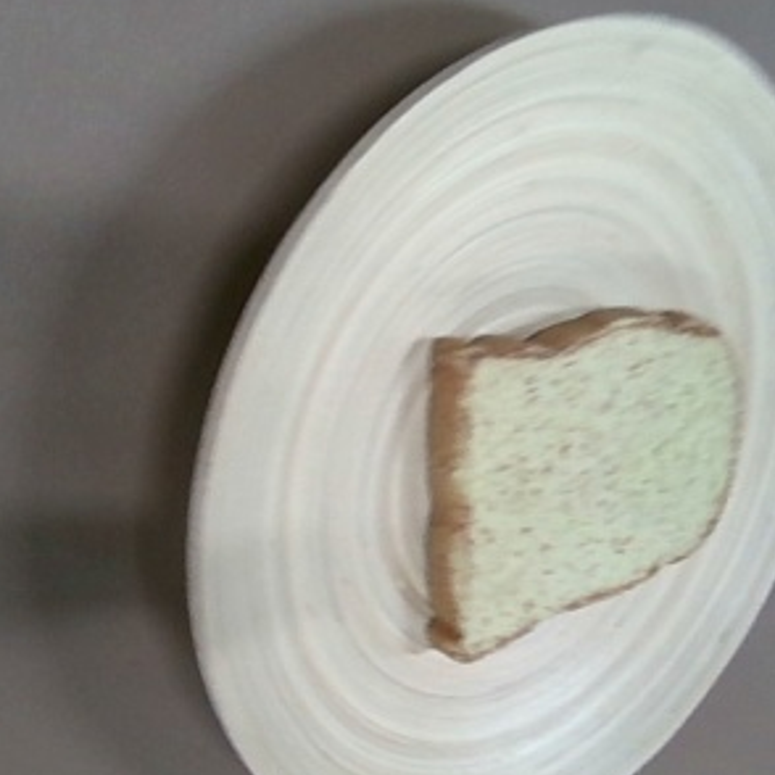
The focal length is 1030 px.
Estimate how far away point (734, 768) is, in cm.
59.0
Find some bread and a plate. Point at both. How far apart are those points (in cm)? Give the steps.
Bread: pixel (581, 438), depth ≈ 37.0 cm
Plate: pixel (599, 162), depth ≈ 33.8 cm
Gap in the image plane ≈ 8.9 cm
Depth gap = 37.0 - 33.8 = 3.2 cm
Total distance = sqrt(gap in the image plane^2 + depth gap^2) = sqrt(8.9^2 + 3.2^2) = 9.5 cm
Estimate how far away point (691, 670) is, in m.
0.45
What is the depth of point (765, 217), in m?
0.38
